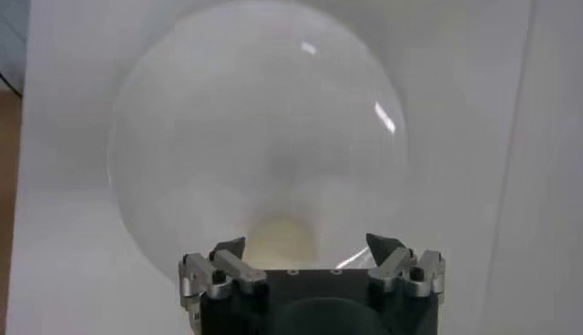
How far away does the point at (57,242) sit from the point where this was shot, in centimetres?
~27.1 cm
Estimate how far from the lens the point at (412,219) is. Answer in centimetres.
~39.4 cm
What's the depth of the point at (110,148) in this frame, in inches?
~10.4 in
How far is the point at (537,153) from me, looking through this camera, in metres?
~0.456 m
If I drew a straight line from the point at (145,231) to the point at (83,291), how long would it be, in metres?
~0.082 m
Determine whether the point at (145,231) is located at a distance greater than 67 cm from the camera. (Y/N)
N
